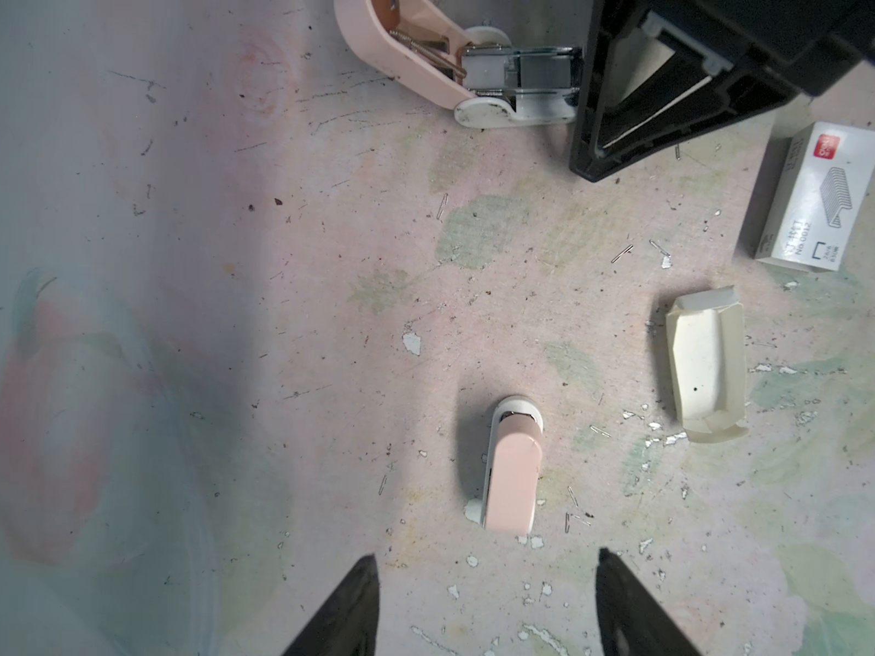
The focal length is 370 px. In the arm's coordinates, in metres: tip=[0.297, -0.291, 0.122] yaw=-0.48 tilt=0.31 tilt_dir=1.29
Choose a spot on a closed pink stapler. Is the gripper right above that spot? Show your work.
Closed pink stapler: pixel (513, 469)
Going straight down, the gripper lands at: (494, 436)
Gap right in the picture ≈ 0.010 m
Gap up in the picture ≈ -0.014 m
Picture right, in the arm's axes = (cos(yaw), sin(yaw)) = (cos(-0.48), sin(-0.48)) = (0.887, -0.462)
Picture up, in the arm's axes = (-sin(yaw), cos(yaw)) = (0.462, 0.887)
Move = gap right * picture right + gap up * picture up = 0.010 * (0.887, -0.462) + (-0.014) * (0.462, 0.887) = (0.002, -0.017) m
Target = tip + move = (0.297, -0.291) + (0.002, -0.017) = (0.299, -0.308) m
Distance to move = sqrt(0.002^2 + (-0.017)^2) = 0.017 m
Lined up (within 0.02 m)? 0.017 < 0.02, so yes
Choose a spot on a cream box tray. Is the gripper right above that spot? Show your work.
Cream box tray: pixel (707, 364)
Going straight down, the gripper lands at: (494, 436)
Gap right in the picture ≈ 0.108 m
Gap up in the picture ≈ 0.031 m
Picture right, in the arm's axes = (cos(yaw), sin(yaw)) = (cos(-0.48), sin(-0.48)) = (0.887, -0.462)
Picture up, in the arm's axes = (-sin(yaw), cos(yaw)) = (0.462, 0.887)
Move = gap right * picture right + gap up * picture up = 0.108 * (0.887, -0.462) + 0.031 * (0.462, 0.887) = (0.110, -0.022) m
Target = tip + move = (0.297, -0.291) + (0.110, -0.022) = (0.407, -0.313) m
Distance to move = sqrt(0.110^2 + (-0.022)^2) = 0.112 m
Lined up (within 0.02 m)? 0.112 >= 0.02, so no
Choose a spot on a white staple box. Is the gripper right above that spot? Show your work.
White staple box: pixel (815, 195)
Going straight down, the gripper lands at: (494, 436)
Gap right in the picture ≈ 0.141 m
Gap up in the picture ≈ 0.104 m
Picture right, in the arm's axes = (cos(yaw), sin(yaw)) = (cos(-0.48), sin(-0.48)) = (0.887, -0.462)
Picture up, in the arm's axes = (-sin(yaw), cos(yaw)) = (0.462, 0.887)
Move = gap right * picture right + gap up * picture up = 0.141 * (0.887, -0.462) + 0.104 * (0.462, 0.887) = (0.173, 0.027) m
Target = tip + move = (0.297, -0.291) + (0.173, 0.027) = (0.470, -0.264) m
Distance to move = sqrt(0.173^2 + 0.027^2) = 0.175 m
Lined up (within 0.02 m)? 0.175 >= 0.02, so no
